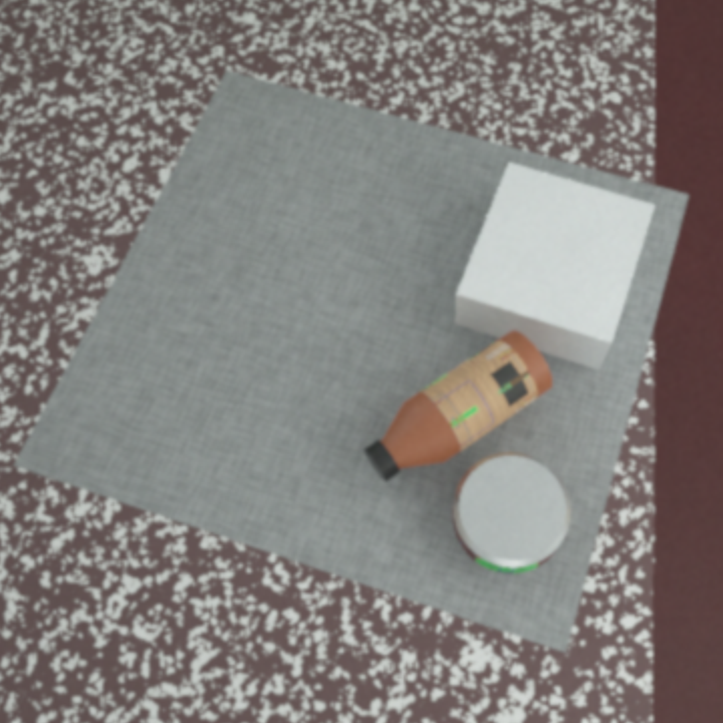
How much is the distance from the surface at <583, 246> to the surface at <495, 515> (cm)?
22.5 centimeters.

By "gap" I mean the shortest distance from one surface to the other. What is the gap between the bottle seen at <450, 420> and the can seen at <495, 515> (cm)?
1.6 centimeters.

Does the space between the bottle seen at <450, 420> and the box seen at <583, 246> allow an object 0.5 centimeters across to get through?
Yep.

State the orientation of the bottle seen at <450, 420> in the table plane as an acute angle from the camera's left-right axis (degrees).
34°.

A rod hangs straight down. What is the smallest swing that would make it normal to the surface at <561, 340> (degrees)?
90°.

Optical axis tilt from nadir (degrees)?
25°.

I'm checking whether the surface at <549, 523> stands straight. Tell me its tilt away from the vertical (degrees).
90°.

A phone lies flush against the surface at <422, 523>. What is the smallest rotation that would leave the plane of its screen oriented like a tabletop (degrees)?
0°.

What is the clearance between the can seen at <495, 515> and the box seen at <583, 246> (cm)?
9.8 centimeters.

